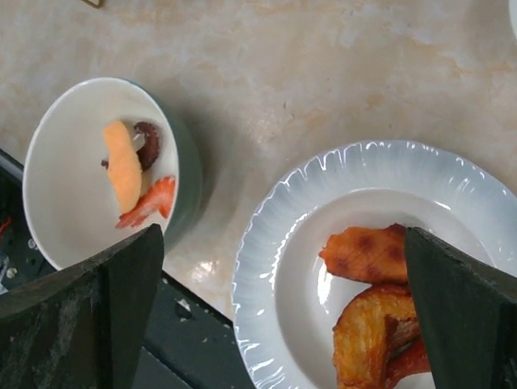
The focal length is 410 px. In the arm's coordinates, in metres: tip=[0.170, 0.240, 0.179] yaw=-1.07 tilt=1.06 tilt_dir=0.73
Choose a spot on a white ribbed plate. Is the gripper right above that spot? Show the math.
White ribbed plate: at (372, 184)
Where the gripper would land: (362, 236)
Gap right in the image ≈ 0.008 m
Gap up in the image ≈ 0.034 m
Image right, in the arm's axes = (cos(yaw), sin(yaw)) = (cos(-1.07), sin(-1.07)) = (0.480, -0.877)
Image up, in the arm's axes = (-sin(yaw), cos(yaw)) = (0.877, 0.480)
Move = gap right × image right + gap up × image up = 0.008 × (0.480, -0.877) + 0.034 × (0.877, 0.480) = (0.034, 0.009) m
New position = tip + move = (0.170, 0.240) + (0.034, 0.009) = (0.204, 0.249) m
Length of the move = √(0.034² + 0.009²) = 0.035 m
Lined up (within 0.02 m)? 0.035 ≥ 0.02, so no
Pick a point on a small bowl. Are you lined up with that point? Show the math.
Small bowl: at (68, 194)
Where the gripper would land: (362, 236)
Gap right in the image ≈ -0.254 m
Gap up in the image ≈ 0.035 m
Image right, in the arm's axes = (cos(yaw), sin(yaw)) = (cos(-1.07), sin(-1.07)) = (0.480, -0.877)
Image up, in the arm's axes = (-sin(yaw), cos(yaw)) = (0.877, 0.480)
Move = gap right × image right + gap up × image up = -0.254 × (0.480, -0.877) + 0.035 × (0.877, 0.480) = (-0.091, 0.240) m
New position = tip + move = (0.170, 0.240) + (-0.091, 0.240) = (0.079, 0.480) m
Length of the move = √((-0.091)² + 0.240²) = 0.257 m
Lined up (within 0.02 m)? 0.257 ≥ 0.02, so no
